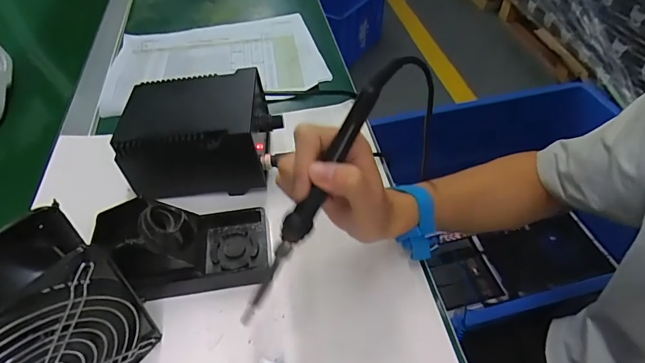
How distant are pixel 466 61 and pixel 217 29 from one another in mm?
1096

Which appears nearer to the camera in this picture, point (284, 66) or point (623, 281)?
point (623, 281)

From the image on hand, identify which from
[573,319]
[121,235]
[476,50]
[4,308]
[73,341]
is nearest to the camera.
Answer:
[4,308]

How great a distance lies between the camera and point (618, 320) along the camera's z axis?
1.231ft

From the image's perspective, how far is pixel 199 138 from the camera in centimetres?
39.2

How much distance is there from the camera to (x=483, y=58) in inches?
57.87

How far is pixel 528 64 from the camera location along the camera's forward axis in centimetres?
143.8

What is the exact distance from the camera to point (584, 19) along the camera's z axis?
1281 mm

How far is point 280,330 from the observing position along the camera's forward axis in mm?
354

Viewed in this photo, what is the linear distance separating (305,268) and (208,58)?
0.41 m

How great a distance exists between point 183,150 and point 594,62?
4.485 feet

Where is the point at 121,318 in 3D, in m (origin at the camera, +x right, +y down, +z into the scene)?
(-0.137, 0.094, 0.282)

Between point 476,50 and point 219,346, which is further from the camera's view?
point 476,50

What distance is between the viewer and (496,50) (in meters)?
1.45

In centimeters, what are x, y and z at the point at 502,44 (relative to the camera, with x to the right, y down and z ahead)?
(64.4, -49.4, 144.1)

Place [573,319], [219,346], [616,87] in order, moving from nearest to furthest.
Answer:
[219,346] < [573,319] < [616,87]

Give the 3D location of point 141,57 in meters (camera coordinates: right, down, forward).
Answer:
(-0.283, -0.194, 0.630)

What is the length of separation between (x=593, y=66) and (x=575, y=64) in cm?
14.3

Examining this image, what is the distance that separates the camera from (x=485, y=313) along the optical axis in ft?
1.71

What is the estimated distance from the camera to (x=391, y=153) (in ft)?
2.83

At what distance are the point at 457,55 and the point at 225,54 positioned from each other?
1104 millimetres

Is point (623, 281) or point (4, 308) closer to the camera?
point (4, 308)

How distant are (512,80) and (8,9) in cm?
159.6
